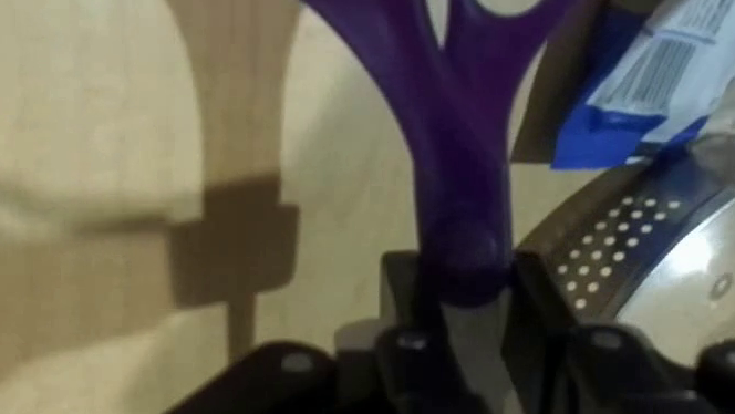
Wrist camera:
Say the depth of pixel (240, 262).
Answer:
approximately 19.4 cm
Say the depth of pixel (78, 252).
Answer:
approximately 16.9 cm
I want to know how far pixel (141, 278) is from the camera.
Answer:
approximately 18.0 cm
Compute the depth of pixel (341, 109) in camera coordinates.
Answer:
approximately 19.5 cm
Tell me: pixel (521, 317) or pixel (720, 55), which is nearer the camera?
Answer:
pixel (521, 317)
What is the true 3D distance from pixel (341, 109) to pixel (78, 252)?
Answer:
approximately 6.9 cm
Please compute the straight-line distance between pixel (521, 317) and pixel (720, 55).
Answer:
approximately 11.2 cm
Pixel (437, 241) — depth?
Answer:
approximately 15.3 cm
